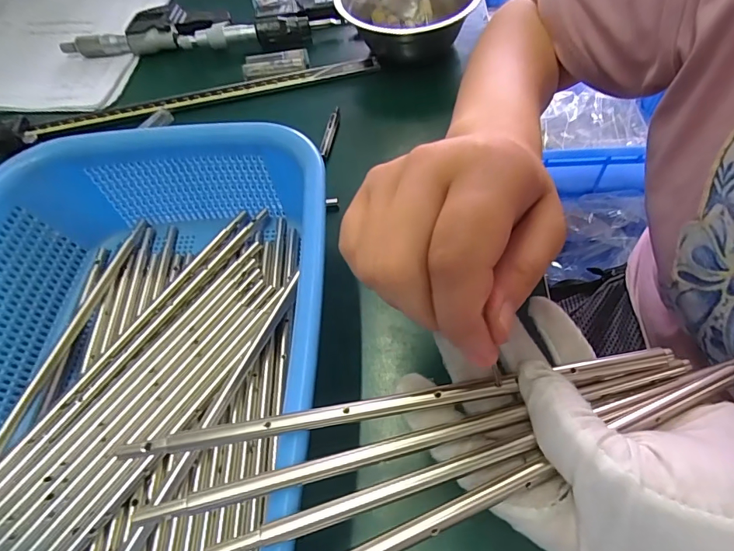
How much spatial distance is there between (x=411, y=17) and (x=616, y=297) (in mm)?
326

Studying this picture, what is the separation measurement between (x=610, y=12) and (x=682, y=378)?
20.4cm

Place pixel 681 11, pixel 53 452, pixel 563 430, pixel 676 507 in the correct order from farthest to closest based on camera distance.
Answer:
pixel 53 452 > pixel 681 11 > pixel 563 430 > pixel 676 507

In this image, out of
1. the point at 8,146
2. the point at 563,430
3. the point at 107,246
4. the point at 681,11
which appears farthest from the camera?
the point at 8,146

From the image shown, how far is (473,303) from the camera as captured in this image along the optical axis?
0.13 m

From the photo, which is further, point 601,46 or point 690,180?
point 601,46

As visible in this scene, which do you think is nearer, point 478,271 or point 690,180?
point 478,271

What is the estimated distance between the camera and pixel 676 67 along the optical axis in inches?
8.41

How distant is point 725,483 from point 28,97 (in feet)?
1.87

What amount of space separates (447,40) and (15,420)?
0.42 metres

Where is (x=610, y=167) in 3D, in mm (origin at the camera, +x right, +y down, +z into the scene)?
(378, -166, 646)

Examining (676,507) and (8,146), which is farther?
(8,146)

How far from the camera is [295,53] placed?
415mm

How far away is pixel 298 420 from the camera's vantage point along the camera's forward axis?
174mm

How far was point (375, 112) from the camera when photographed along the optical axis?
0.39m

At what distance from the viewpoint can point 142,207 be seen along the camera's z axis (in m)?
0.33

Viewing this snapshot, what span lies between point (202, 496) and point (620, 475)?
0.14m

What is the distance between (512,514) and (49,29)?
2.023 ft

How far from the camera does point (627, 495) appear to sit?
0.12 meters

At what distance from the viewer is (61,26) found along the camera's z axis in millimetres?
505

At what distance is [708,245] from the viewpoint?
0.647 feet

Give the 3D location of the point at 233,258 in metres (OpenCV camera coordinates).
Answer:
(-0.088, -0.011, 0.311)

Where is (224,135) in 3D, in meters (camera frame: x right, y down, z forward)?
(-0.085, -0.085, 0.284)
